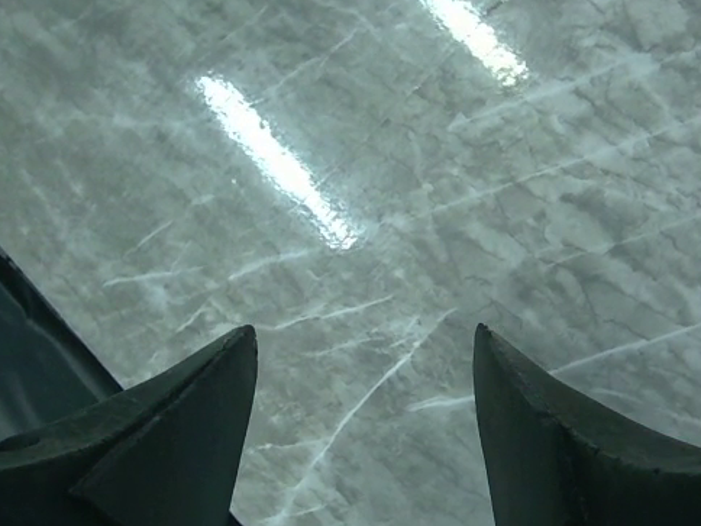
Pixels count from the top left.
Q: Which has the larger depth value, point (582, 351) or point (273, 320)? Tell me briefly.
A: It's point (273, 320).
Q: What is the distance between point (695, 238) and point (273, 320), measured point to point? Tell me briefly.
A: My estimate is 175 millimetres.
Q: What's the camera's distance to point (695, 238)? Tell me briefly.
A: Looks like 206 millimetres.
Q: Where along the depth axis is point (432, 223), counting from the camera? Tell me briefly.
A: Depth: 231 millimetres.
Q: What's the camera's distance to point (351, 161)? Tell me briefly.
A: Its depth is about 237 millimetres.
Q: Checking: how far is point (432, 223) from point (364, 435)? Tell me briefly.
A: Close to 98 millimetres.
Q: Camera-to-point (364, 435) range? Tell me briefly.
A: About 251 millimetres.
